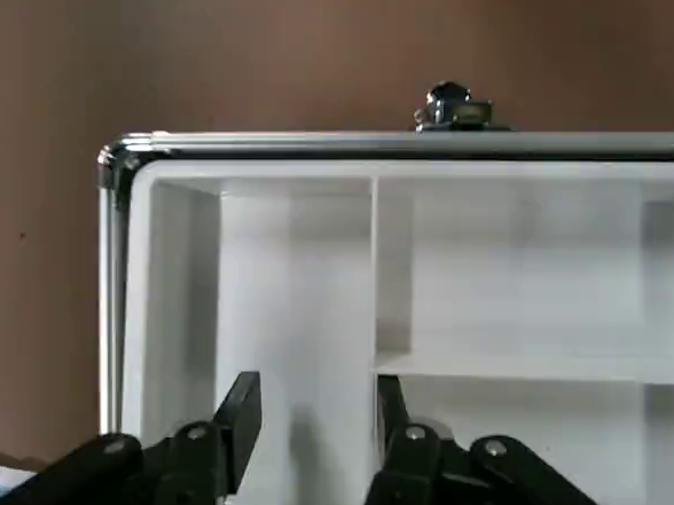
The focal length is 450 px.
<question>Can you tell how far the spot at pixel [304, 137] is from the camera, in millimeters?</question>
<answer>Estimated at 150 mm.</answer>
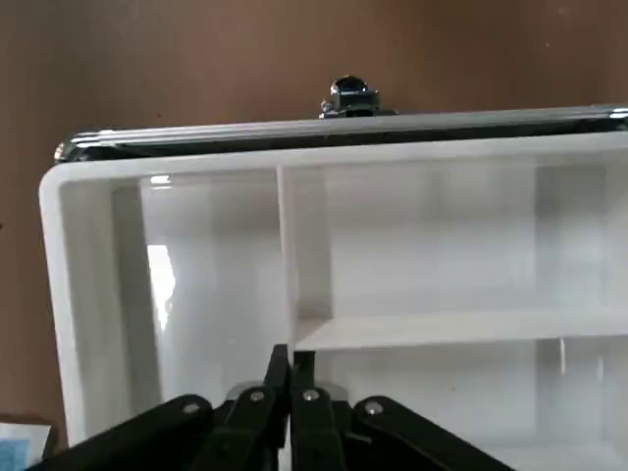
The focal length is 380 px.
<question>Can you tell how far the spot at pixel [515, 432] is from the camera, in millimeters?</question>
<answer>Estimated at 173 mm.</answer>
